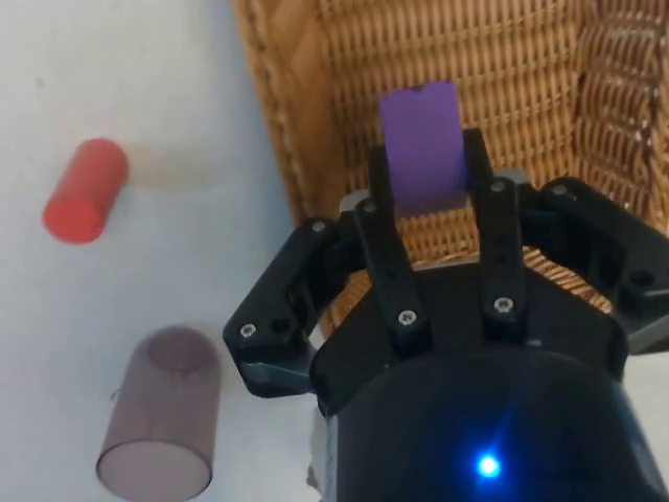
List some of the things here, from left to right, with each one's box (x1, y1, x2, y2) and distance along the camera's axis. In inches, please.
- red cylinder: [43, 138, 129, 244], 12.5 in
- wicker basket: [233, 0, 669, 267], 13.5 in

